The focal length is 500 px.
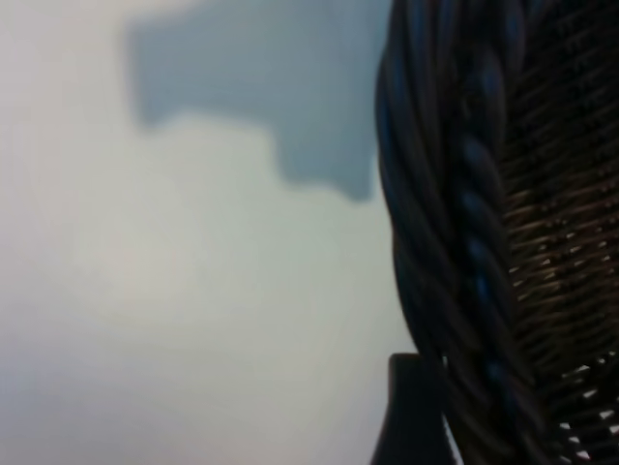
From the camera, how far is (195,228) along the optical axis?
0.150 metres

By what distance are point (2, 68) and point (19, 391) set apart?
9.6 cm

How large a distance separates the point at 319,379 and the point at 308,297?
3.0cm

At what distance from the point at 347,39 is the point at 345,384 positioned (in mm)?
110

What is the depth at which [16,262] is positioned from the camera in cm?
14.5

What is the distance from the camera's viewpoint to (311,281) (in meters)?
0.158

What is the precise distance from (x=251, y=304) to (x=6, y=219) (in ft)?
0.242

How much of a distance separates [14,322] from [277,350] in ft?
0.258

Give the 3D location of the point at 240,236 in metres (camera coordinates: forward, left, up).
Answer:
(0.152, 0.023, -0.005)

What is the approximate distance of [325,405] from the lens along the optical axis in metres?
0.170

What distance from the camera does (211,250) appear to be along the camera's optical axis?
15.2 centimetres

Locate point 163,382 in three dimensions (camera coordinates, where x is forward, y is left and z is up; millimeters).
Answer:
(163, 49, -53)

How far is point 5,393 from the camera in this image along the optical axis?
15.4cm

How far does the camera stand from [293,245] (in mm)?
155

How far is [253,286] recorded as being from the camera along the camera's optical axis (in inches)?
6.17

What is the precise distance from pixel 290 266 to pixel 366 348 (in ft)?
0.127

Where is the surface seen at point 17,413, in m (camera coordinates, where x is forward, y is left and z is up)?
(0.157, 0.093, -0.060)

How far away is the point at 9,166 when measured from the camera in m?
0.138
